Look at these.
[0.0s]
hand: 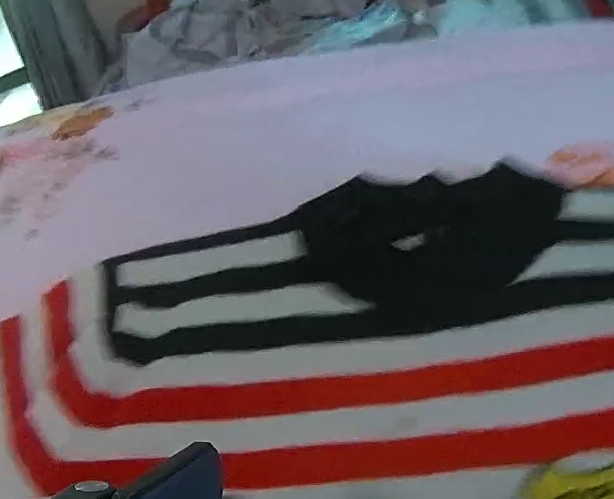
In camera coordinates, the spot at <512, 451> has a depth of 233 millimetres.
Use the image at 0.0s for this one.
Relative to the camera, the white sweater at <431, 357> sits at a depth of 279 millimetres.
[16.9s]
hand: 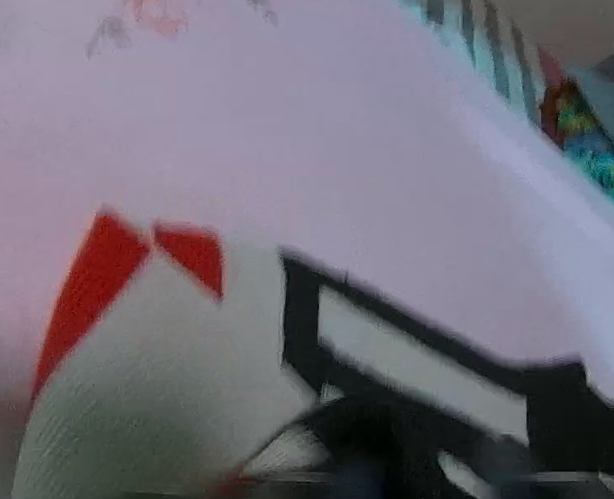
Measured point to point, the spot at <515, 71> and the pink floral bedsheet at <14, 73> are 1422 millimetres apart.
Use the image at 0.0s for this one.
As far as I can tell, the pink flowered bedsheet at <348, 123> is 443 millimetres from the camera.
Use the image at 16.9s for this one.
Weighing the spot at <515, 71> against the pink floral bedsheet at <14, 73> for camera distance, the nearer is the pink floral bedsheet at <14, 73>.
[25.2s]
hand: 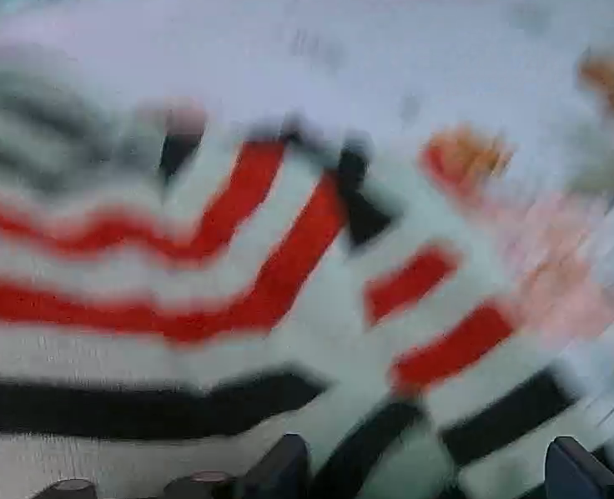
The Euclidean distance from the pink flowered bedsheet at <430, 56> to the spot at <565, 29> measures 172 millimetres.
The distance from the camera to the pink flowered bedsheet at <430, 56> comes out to 452 millimetres.
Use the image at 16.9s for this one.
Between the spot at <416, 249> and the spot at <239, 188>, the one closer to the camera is the spot at <239, 188>.
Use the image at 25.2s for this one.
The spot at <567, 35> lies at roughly 514 millimetres from the camera.
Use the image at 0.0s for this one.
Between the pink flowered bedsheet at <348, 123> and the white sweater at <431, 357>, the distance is 218 millimetres.
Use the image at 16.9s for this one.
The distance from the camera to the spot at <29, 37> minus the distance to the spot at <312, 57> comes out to -99 millimetres.
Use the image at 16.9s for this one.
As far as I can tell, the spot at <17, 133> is 166 millimetres from the camera.
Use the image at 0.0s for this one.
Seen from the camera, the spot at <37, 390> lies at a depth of 318 millimetres.
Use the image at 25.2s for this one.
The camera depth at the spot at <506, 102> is 421 millimetres.
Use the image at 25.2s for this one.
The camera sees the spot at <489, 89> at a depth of 430 millimetres.
